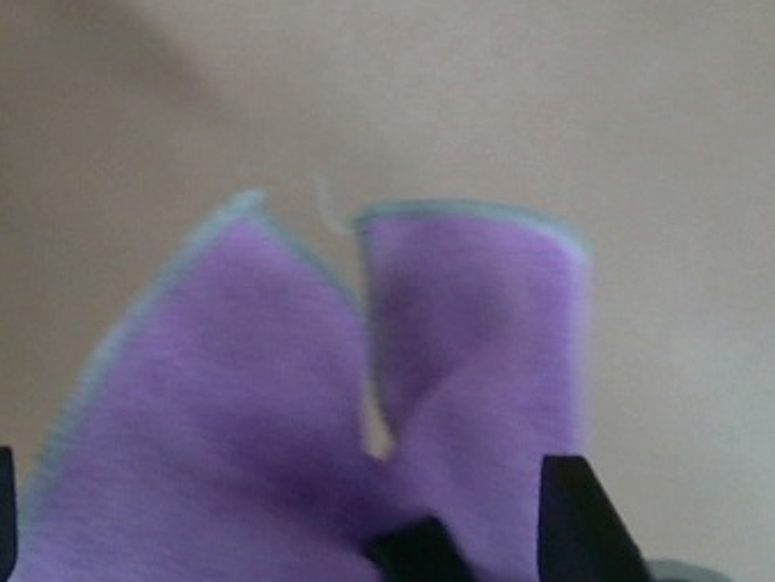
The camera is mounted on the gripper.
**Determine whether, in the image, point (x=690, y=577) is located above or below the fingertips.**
below

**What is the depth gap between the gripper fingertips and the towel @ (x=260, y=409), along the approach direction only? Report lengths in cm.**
5.9 cm

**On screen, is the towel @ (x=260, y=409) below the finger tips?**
no

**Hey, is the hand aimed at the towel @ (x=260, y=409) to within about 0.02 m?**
yes

